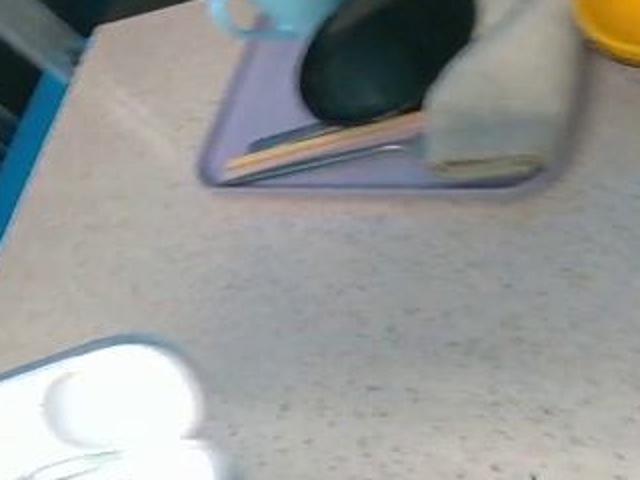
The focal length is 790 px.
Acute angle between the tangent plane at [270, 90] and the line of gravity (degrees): 89°
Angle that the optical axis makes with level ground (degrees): 47°
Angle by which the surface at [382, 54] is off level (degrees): 4°
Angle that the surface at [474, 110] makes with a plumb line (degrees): 74°
